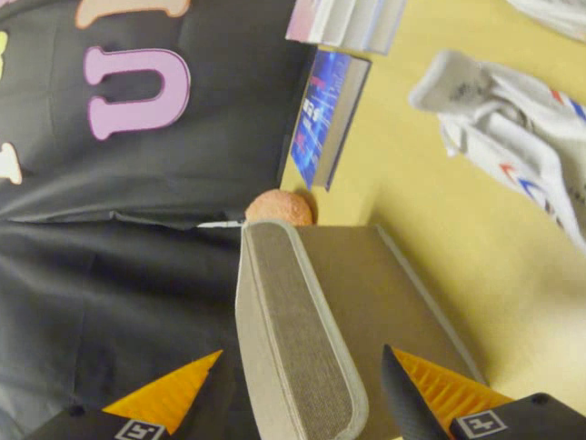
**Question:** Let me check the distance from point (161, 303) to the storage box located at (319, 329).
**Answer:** Around 67.6 cm, point to point.

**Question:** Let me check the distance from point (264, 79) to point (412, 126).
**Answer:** Around 58.7 cm, point to point.

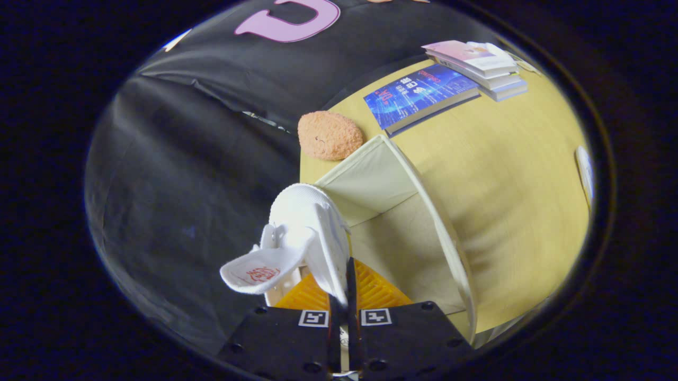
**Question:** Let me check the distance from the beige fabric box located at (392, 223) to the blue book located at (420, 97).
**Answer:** Around 31.4 cm, point to point.

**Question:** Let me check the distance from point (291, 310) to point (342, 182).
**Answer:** Around 15.8 cm, point to point.

